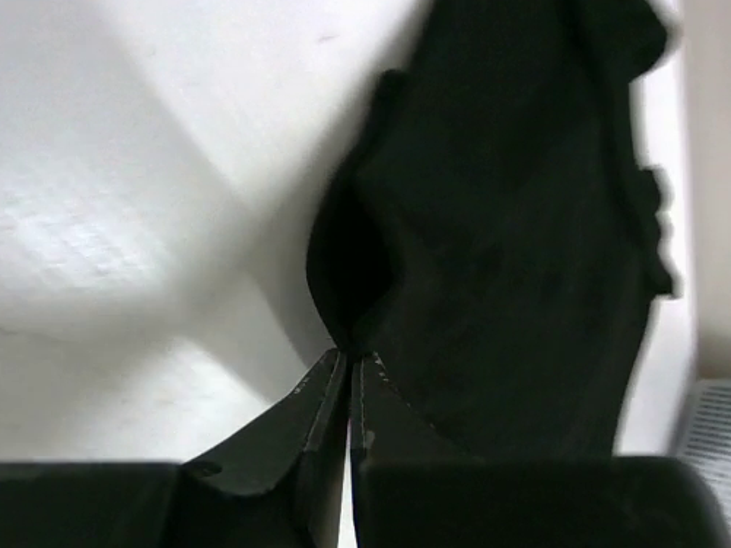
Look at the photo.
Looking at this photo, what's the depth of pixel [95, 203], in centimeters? 13.3 centimeters, roughly.
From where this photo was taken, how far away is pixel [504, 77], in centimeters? The depth is 26.3 centimeters.
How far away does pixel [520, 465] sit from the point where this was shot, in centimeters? It's 3.4 centimeters away.
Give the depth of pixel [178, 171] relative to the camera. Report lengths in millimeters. 149 millimeters from the camera.
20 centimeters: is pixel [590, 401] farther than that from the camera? yes
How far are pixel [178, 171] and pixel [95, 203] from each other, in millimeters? It comes to 23 millimeters.
